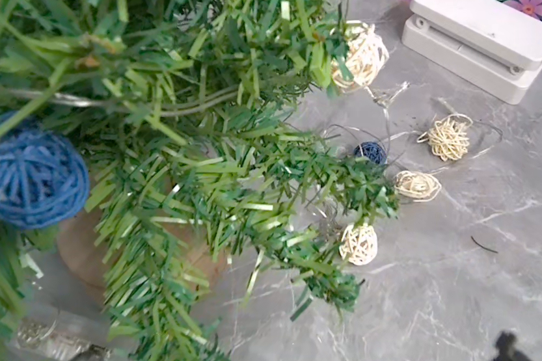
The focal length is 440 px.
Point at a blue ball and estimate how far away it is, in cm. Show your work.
Pixel: (26, 177)
Endpoints: (6, 136), (48, 226)
Span in pixels = √((48 − 6)² + (226 − 136)²) = 99 px
Real span ≈ 2.5 cm
Depth = focal length × real span ÷ span in pixels = 440 × 2.5 ÷ 99 = 11.1 cm
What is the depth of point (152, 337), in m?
0.156
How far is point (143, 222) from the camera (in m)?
0.163
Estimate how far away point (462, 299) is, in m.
0.313
